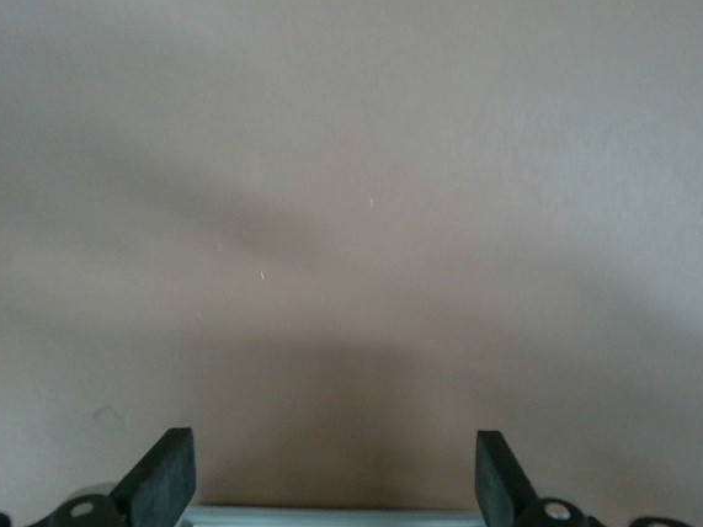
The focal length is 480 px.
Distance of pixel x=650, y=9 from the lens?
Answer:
29 centimeters
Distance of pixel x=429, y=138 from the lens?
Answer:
32 centimeters
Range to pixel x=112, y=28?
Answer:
30 centimeters
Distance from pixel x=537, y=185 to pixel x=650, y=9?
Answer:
12 centimeters
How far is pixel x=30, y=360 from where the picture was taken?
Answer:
38 centimeters
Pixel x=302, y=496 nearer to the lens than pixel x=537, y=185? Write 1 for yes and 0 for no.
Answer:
0
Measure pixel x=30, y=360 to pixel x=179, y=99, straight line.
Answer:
24 centimeters
